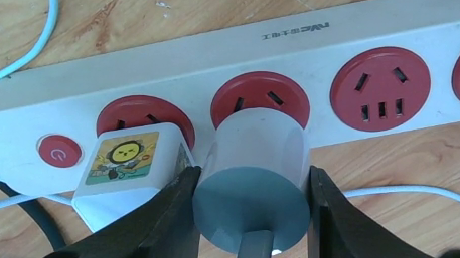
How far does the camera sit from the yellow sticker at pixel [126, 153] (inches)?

about 5.8 inches

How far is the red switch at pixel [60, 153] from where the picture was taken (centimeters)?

about 16.8 centimeters

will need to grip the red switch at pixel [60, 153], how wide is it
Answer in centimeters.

about 1.6 centimeters

